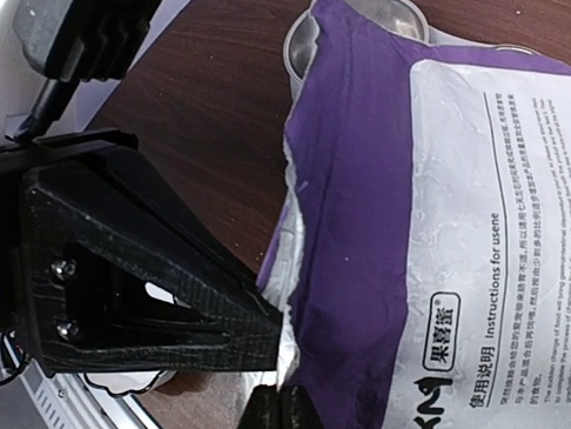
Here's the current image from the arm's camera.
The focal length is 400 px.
Question: Guess how far the spot at (260, 307) is from the lens. Use a full sentence.
Answer: The estimated depth of the spot at (260, 307) from the camera is 10 centimeters.

Question: Check whether the distance from the camera to the spot at (172, 9) is below 96 centimeters. Write 1 for yes and 0 for no.
Answer: 1

Question: Determine whether the spot at (404, 222) or the spot at (308, 419) is closer to the camera. Use a full sentence.
Answer: Checking the spot at (404, 222) against the spot at (308, 419), the one with less depth is the spot at (308, 419).

Question: What's the camera depth reading for the spot at (107, 32)? Use a full sentence.
Answer: The distance between the lens and the spot at (107, 32) is 9 centimeters.

Question: Camera-wise, the spot at (183, 54) or the spot at (475, 299), which is closer? Use a full sentence.
Answer: Between the spot at (183, 54) and the spot at (475, 299), the one that comes first in depth is the spot at (475, 299).

Question: In three-dimensional space, how far apart are the spot at (475, 299) and the spot at (404, 222)? Use a full sentence.
Answer: The spot at (475, 299) and the spot at (404, 222) sit about 3 centimeters from each other.

Question: Any idea how far the spot at (308, 419) is from the spot at (172, 9)? Use a full sentence.
Answer: The spot at (308, 419) and the spot at (172, 9) are 67 centimeters apart.

Question: How far are the spot at (183, 54) and the spot at (107, 32) from each other? Use a full sentence.
Answer: The actual distance between the spot at (183, 54) and the spot at (107, 32) is close to 48 centimeters.

